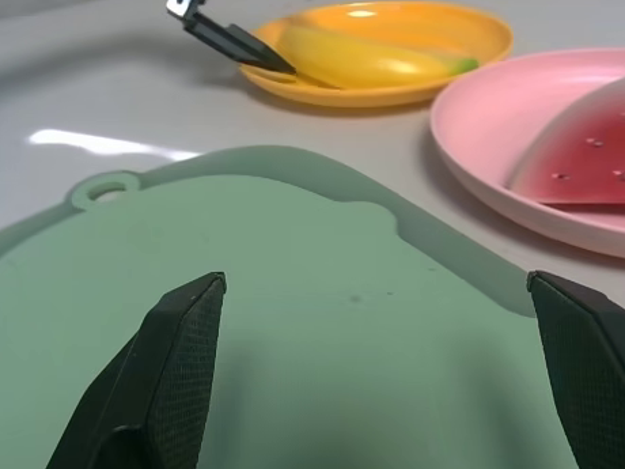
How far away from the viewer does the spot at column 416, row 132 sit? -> 31.9 cm.
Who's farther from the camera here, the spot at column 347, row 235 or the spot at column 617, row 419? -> The spot at column 347, row 235.
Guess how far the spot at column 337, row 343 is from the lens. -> 18.9 cm.
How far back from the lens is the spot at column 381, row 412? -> 16.5 cm.
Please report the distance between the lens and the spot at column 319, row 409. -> 16.7 cm.
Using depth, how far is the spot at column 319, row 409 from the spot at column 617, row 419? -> 9.9 cm.
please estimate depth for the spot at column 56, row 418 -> 17.1 cm.
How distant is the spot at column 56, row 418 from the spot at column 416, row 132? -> 23.9 cm.
